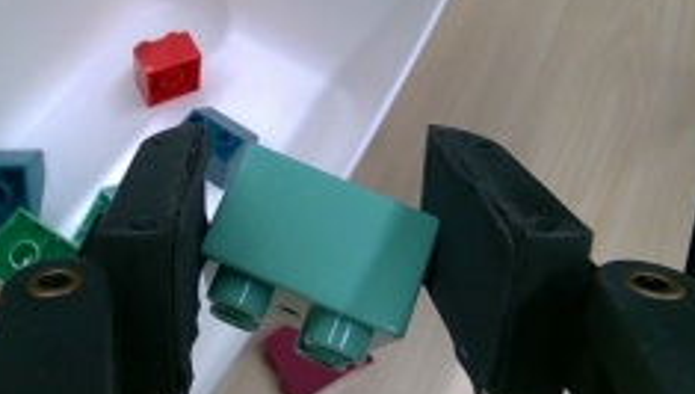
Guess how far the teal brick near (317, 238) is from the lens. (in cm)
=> 8.9 cm from the camera.
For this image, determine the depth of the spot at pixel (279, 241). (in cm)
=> 8.8 cm or so.
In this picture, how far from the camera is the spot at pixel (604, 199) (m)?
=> It's 0.381 m away.
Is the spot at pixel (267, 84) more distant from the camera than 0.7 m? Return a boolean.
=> false
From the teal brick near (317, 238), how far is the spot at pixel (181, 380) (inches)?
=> 1.0 in
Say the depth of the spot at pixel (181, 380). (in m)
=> 0.077 m or so.
